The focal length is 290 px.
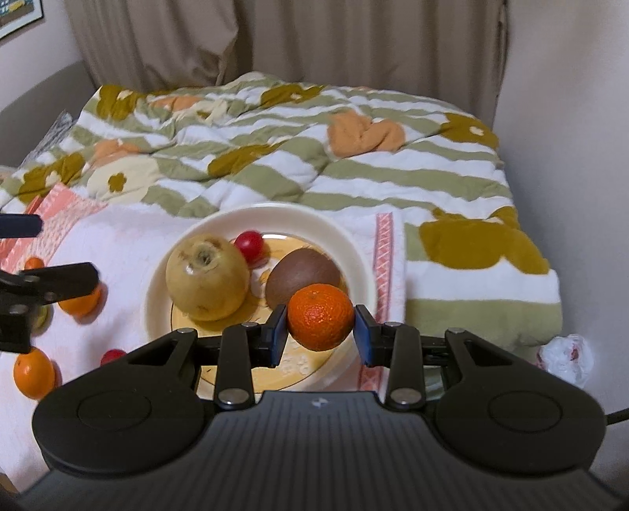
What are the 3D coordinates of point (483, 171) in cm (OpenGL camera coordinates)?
(41.2, 17.6, -63.7)

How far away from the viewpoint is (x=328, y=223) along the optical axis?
271 millimetres

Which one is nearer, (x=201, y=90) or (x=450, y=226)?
(x=450, y=226)

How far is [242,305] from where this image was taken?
24.8 centimetres

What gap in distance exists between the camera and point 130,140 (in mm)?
824

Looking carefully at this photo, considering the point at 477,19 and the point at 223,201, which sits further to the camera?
the point at 477,19

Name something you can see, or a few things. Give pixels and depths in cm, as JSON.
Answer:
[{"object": "white cloth", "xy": [130, 236], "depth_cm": 32.1}, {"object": "mandarin", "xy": [320, 317], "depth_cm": 12.4}, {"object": "cream plate", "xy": [346, 244], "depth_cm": 25.7}, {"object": "yellow pear", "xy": [206, 277], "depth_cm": 20.4}, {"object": "brown kiwi", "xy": [303, 273], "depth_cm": 22.2}, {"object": "small red tomato", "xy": [250, 244], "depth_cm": 26.7}]

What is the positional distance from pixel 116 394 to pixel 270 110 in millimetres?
1016

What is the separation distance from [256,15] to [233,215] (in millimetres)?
1166

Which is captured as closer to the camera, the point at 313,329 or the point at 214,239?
the point at 313,329

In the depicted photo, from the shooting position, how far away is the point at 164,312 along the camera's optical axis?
9.14 inches

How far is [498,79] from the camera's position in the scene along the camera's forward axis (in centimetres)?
86.7

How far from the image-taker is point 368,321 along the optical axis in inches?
4.55

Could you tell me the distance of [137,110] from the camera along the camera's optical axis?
87.5 cm

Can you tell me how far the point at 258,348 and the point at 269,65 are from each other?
1.382 metres

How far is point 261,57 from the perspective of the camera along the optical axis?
3.718 ft

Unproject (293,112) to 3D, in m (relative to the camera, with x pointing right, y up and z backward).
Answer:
(-0.085, 0.431, -0.913)

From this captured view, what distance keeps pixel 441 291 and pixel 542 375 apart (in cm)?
35.3
